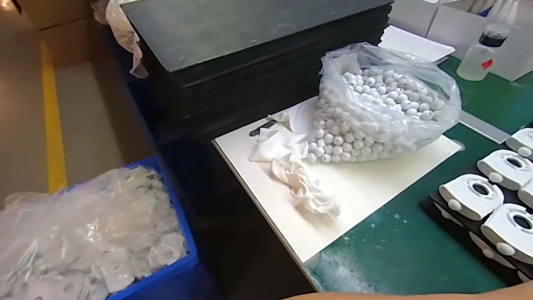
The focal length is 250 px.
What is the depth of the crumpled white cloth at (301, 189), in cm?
39.5
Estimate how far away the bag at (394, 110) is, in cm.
46.6
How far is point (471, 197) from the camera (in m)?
0.346
